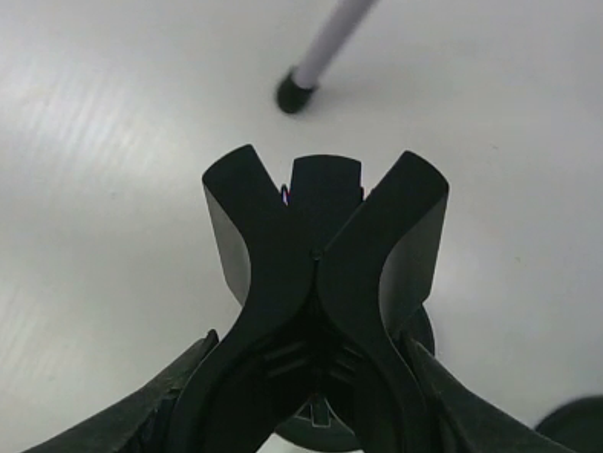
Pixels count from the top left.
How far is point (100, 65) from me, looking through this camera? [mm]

~345 mm

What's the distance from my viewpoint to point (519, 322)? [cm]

~34.6 cm

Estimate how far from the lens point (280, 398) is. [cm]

~12.3 cm

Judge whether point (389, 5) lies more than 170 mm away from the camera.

yep

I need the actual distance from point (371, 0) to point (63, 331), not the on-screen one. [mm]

~237 mm

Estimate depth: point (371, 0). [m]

~0.263 m

